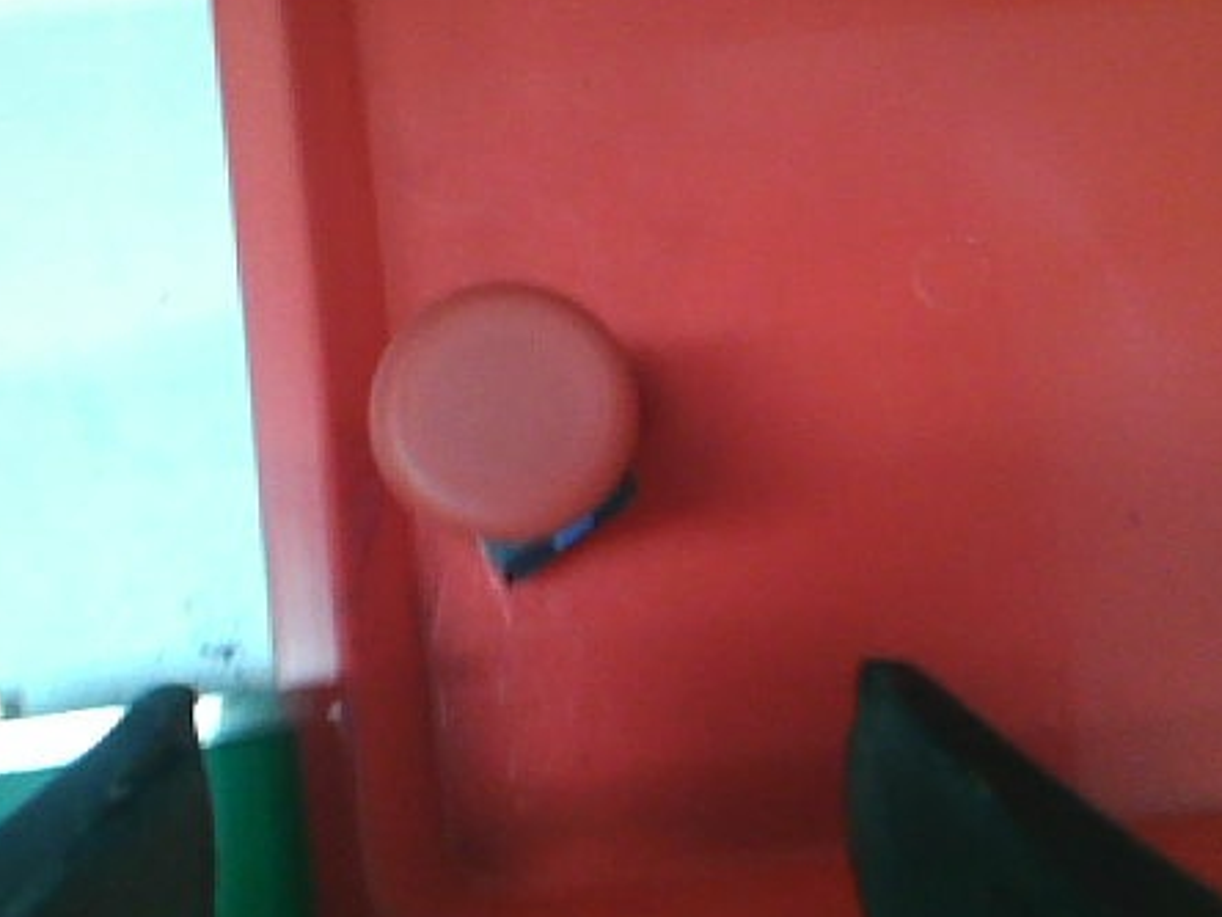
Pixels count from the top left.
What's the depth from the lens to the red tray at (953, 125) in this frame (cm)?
~27.5 cm

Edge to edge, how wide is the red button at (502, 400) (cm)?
~3.7 cm

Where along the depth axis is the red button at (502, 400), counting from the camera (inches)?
~7.5 in

